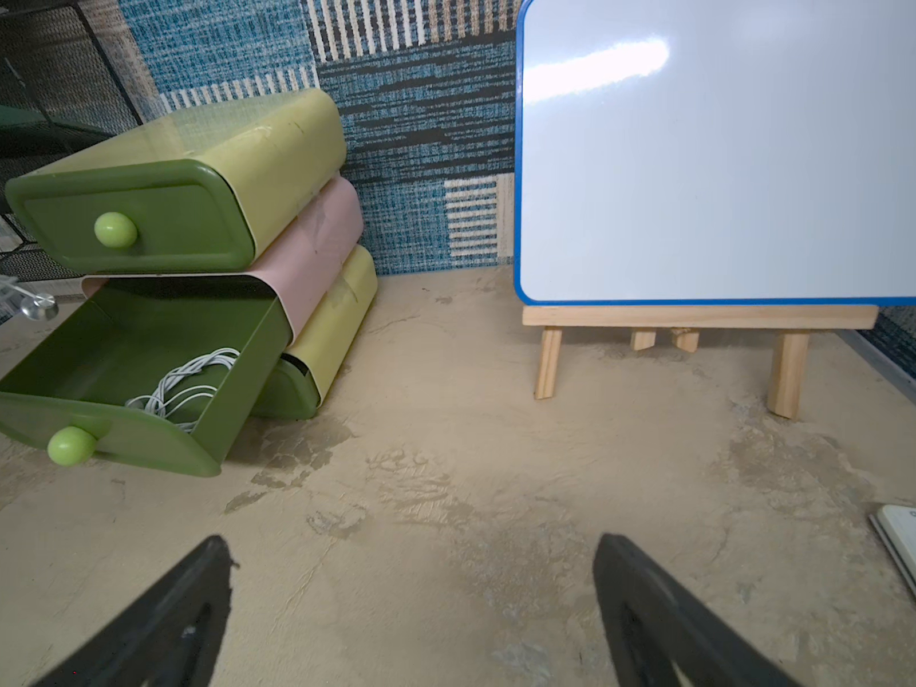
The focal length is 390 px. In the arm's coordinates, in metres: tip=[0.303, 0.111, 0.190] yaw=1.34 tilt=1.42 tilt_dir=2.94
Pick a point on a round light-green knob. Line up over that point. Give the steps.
Round light-green knob: pixel (113, 227)
Spot straight below the gripper: below the picture
Gap right in the picture ≈ -0.214 m
Gap up in the picture ≈ 0.216 m
Picture right, in the arm's axes = (cos(yaw), sin(yaw)) = (cos(1.34), sin(1.34)) = (0.229, 0.973)
Picture up, in the arm's axes = (-sin(yaw), cos(yaw)) = (-0.973, 0.229)
Move = gap right * picture right + gap up * picture up = -0.214 * (0.229, 0.973) + 0.216 * (-0.973, 0.229) = (-0.259, -0.159) m
New position = tip + move = (0.303, 0.111) + (-0.259, -0.159) = (0.044, -0.048) m
Distance to move = sqrt((-0.259)^2 + (-0.159)^2) = 0.304 m
Lined up before the move (within 0.02 m)? 0.304 >= 0.02, so no
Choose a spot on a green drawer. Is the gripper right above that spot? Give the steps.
Green drawer: pixel (147, 323)
Spot straight below the gripper: below the picture
Gap right in the picture ≈ -0.288 m
Gap up in the picture ≈ 0.276 m
Picture right, in the arm's axes = (cos(yaw), sin(yaw)) = (cos(1.34), sin(1.34)) = (0.229, 0.973)
Picture up, in the arm's axes = (-sin(yaw), cos(yaw)) = (-0.973, 0.229)
Move = gap right * picture right + gap up * picture up = -0.288 * (0.229, 0.973) + 0.276 * (-0.973, 0.229) = (-0.335, -0.217) m
New position = tip + move = (0.303, 0.111) + (-0.335, -0.217) = (-0.032, -0.106) m
Distance to move = sqrt((-0.335)^2 + (-0.217)^2) = 0.399 m
Lined up (within 0.02 m)? 0.399 >= 0.02, so no
